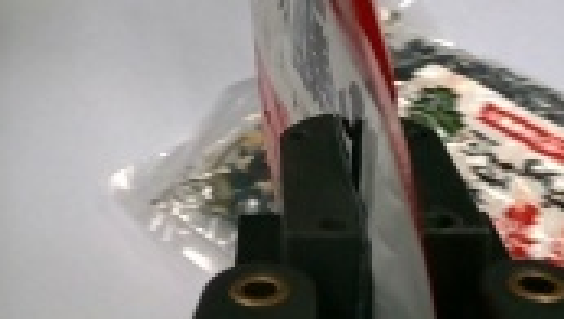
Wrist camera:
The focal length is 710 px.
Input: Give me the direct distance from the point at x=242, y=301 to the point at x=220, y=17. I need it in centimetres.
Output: 36.8 cm
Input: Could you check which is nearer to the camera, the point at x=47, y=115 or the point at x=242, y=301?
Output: The point at x=242, y=301
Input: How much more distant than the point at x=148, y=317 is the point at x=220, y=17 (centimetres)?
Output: 12.8 cm
